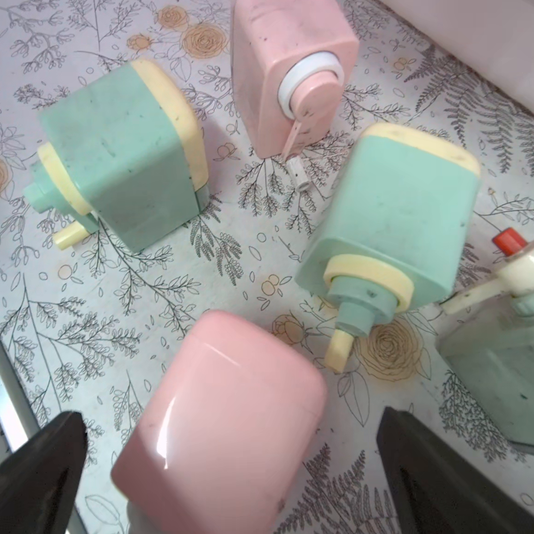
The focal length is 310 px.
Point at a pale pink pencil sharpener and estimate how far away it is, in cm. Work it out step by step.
Location: (206, 465)
Edge pixels: (151, 398), (294, 477)
Apparent size = sqrt((294 - 151)^2 + (477 - 398)^2) = 163 px
Physical size ≈ 5.1 cm
Depth = focal length * physical size / apparent size = 310 * 5.1 / 163 = 9.7 cm
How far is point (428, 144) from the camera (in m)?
0.132
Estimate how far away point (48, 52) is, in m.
0.266
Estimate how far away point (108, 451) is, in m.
0.167
